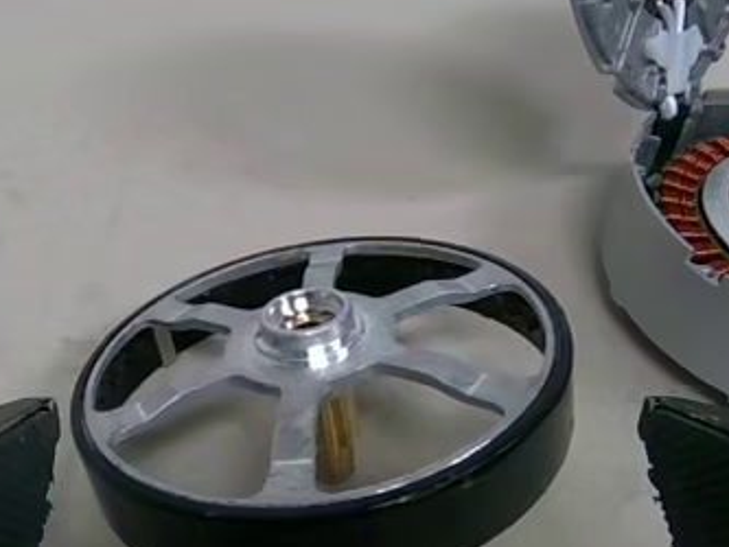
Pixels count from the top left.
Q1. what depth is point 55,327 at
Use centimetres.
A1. 17.6

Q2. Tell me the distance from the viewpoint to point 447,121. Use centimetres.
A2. 24.3

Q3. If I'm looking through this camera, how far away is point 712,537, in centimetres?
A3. 9.0

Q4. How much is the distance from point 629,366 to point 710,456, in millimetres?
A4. 91

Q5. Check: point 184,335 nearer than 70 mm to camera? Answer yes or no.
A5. no

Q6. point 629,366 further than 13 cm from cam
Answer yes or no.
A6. yes

